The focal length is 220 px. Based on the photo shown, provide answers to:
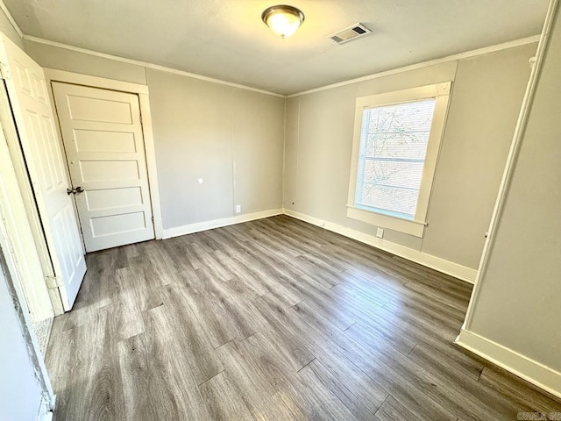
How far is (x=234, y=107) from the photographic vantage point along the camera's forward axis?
12.7 feet

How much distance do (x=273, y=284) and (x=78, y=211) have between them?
262 centimetres

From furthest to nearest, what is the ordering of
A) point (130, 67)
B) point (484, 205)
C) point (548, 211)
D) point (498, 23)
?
point (130, 67), point (484, 205), point (498, 23), point (548, 211)

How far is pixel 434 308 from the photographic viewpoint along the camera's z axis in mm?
2107

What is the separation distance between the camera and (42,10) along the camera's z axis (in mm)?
1826

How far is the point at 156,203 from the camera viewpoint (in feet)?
11.1

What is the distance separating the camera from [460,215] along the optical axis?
257 centimetres

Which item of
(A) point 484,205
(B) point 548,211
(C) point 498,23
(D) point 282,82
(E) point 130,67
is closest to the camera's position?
(B) point 548,211

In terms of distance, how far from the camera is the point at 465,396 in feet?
4.39

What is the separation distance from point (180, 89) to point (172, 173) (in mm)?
1227

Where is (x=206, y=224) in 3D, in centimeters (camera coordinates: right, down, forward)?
(-132, 24, 398)

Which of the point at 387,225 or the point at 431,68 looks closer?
the point at 431,68

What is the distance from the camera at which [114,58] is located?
275cm

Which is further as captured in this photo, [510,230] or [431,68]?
[431,68]

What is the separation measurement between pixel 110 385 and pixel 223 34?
285 cm

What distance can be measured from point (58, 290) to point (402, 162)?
391cm

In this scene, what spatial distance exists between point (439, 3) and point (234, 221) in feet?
12.5

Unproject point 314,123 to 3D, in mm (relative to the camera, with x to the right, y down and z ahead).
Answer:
(613, -1585, 4051)

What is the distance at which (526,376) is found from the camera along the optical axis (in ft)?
4.80

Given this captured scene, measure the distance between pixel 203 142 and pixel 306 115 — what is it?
1929mm

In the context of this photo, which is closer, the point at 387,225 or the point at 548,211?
the point at 548,211

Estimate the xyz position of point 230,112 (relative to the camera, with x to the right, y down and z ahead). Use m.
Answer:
(-0.86, -1.69, 3.86)

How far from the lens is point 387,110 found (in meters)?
3.05
